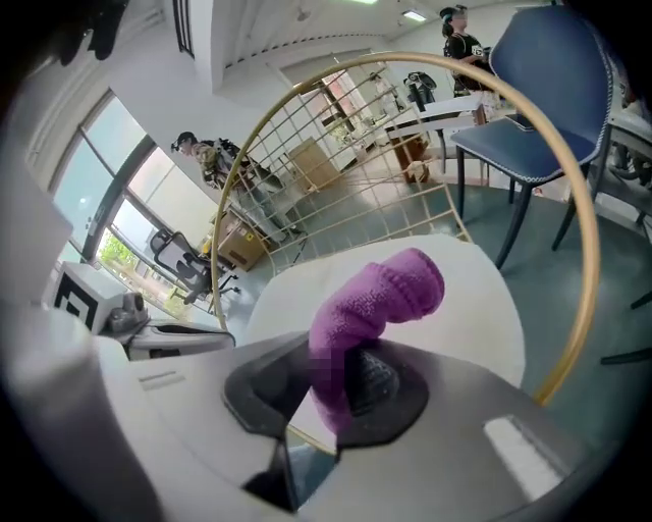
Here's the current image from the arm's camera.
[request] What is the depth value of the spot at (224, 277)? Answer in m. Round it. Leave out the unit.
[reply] 2.24
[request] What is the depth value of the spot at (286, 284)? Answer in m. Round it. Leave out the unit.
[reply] 0.31
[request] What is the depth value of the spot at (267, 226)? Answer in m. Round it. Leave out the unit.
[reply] 1.66
